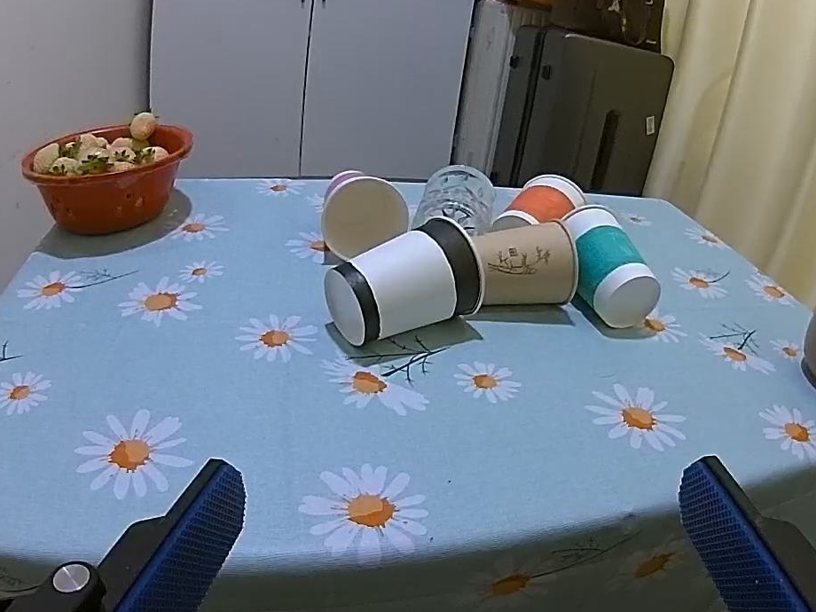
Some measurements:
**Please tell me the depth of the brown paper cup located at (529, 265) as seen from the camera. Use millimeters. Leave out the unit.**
405

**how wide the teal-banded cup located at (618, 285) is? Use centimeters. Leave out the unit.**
5.7

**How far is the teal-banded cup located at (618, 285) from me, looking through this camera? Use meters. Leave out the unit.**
0.406

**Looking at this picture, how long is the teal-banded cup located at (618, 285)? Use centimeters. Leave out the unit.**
10.8

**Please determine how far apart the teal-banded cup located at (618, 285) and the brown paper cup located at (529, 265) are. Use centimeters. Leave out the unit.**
7.0

